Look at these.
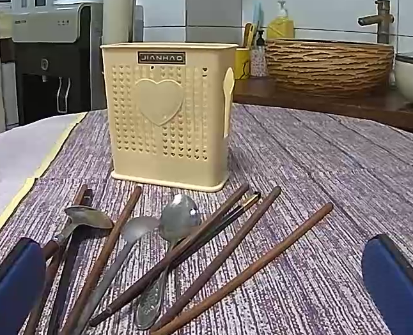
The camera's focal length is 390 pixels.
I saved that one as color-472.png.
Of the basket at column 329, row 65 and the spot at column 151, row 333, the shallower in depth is the spot at column 151, row 333.
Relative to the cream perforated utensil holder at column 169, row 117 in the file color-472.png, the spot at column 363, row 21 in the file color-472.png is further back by 69 cm.
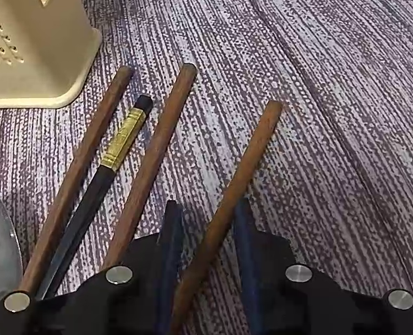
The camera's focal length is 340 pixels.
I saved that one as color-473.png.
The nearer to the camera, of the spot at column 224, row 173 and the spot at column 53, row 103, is the spot at column 224, row 173.
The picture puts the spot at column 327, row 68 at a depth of 16 cm.
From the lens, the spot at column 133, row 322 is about 7 cm away.
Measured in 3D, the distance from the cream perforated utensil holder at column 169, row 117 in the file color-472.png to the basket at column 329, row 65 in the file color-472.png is 66 cm.
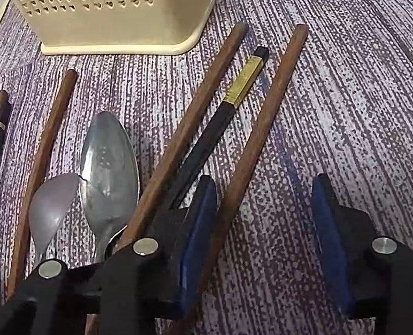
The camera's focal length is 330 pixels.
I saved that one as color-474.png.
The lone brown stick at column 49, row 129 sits 18 cm from the camera.
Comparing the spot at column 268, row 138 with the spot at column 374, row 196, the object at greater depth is the spot at column 268, row 138.
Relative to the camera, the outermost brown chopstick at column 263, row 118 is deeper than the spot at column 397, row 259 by 8 cm.
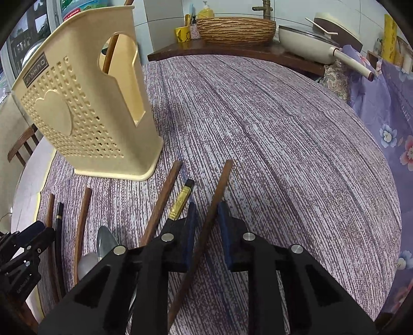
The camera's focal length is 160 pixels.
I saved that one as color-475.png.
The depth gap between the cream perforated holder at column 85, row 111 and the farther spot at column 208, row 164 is 8 cm.
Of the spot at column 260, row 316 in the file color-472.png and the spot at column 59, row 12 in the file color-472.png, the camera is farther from the spot at column 59, row 12 in the file color-472.png.
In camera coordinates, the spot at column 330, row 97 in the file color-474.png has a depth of 15 cm.
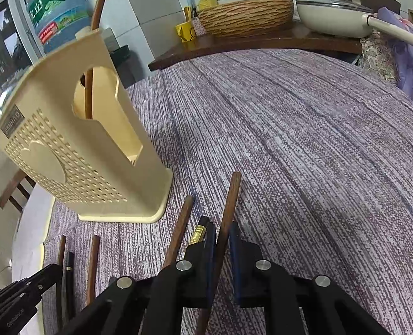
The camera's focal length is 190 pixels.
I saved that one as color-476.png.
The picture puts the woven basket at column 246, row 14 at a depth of 47 cm.
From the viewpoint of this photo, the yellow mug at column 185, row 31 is 80 cm away.
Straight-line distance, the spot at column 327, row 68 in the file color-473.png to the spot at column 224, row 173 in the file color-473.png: 8 cm.
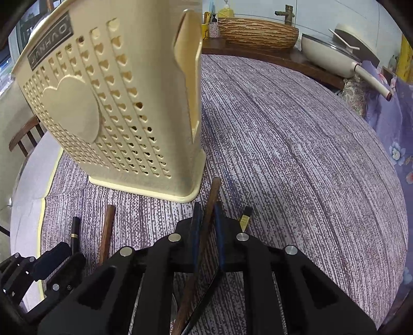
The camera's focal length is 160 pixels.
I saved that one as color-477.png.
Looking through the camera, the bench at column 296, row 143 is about 17 cm away.
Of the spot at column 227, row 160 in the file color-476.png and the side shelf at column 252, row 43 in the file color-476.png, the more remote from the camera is the side shelf at column 252, row 43 in the file color-476.png.
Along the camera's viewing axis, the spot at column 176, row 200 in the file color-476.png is 18 cm out.
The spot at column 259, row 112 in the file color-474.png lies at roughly 15 cm from the camera.
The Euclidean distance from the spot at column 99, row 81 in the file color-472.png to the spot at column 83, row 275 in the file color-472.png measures 88 cm.
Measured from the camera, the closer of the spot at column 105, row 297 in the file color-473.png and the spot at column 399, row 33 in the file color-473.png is the spot at column 105, row 297 in the file color-473.png.
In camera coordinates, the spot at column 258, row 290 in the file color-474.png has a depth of 12 cm.
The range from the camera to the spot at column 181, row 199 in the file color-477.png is 13 cm.
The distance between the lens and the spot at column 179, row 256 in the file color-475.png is 6 cm.
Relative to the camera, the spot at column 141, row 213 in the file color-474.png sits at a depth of 13 cm.
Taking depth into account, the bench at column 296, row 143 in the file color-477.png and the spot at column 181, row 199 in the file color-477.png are 15 cm apart.
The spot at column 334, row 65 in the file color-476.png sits 27 cm from the camera.
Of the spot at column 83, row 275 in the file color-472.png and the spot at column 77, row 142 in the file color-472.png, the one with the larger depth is the spot at column 77, row 142 in the file color-472.png.
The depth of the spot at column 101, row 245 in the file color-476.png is 17 cm.
